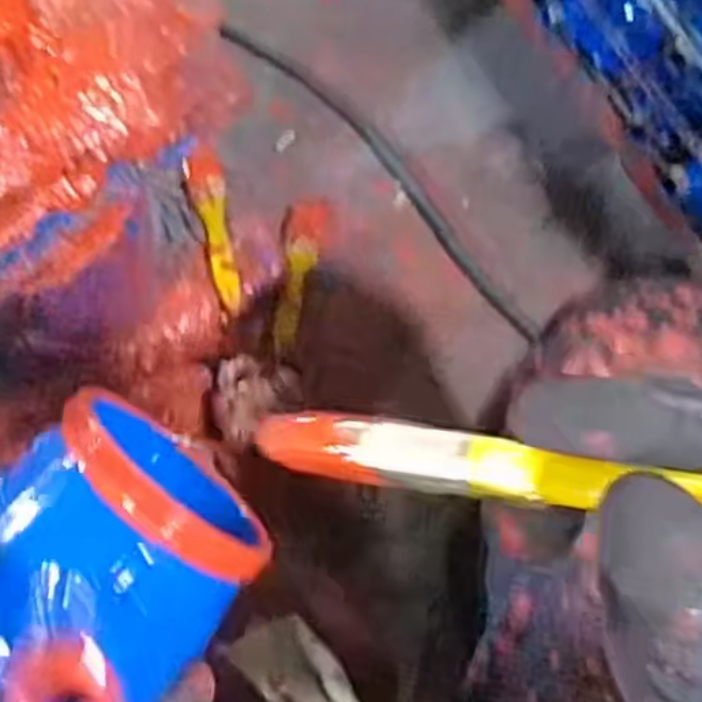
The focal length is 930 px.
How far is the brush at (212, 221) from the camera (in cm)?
84.1
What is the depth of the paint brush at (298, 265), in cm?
89.1
